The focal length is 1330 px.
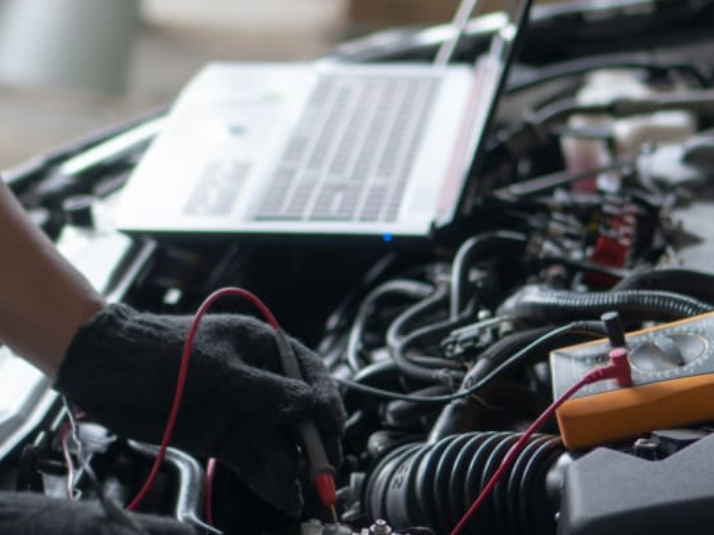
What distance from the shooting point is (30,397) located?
1.07 metres

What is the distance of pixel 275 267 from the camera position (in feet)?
4.44

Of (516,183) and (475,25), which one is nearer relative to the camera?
(516,183)

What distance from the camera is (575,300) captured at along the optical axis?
42.5 inches

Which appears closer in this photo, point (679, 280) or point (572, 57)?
point (679, 280)

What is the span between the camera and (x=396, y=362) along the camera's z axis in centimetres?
111

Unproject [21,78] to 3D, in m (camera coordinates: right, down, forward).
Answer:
(-0.88, -0.50, 3.54)

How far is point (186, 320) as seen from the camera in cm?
104

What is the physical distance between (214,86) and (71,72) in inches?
79.6

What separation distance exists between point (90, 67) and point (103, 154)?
6.79ft

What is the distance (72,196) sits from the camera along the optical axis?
1.47 m

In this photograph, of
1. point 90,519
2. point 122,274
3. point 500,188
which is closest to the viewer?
point 90,519

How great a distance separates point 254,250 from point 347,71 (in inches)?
16.3

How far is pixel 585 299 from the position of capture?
3.52 ft

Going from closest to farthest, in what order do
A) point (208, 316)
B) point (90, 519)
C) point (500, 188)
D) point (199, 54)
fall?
1. point (90, 519)
2. point (208, 316)
3. point (500, 188)
4. point (199, 54)

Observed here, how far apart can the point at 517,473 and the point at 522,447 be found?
19mm

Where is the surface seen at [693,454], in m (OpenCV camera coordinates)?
(0.21, 0.12, 0.82)

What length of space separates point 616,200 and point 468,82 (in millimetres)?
343

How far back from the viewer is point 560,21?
6.31 feet

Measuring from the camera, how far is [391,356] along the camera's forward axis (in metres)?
1.14

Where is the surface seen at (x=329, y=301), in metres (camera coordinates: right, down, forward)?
(-0.03, 0.04, 1.40)

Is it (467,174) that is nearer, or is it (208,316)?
(208,316)

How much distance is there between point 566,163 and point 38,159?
24.5 inches
